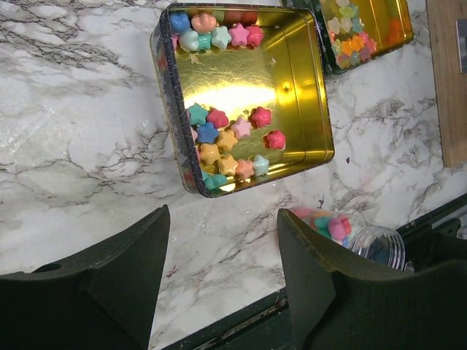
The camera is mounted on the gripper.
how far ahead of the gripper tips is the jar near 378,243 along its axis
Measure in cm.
5.3 cm
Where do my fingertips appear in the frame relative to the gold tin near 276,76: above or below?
below
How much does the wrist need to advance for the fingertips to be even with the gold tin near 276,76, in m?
0.237 m
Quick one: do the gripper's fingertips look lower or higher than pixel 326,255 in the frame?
higher
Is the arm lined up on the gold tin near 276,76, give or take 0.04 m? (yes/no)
no
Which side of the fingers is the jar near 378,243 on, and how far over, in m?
0.151 m to the right
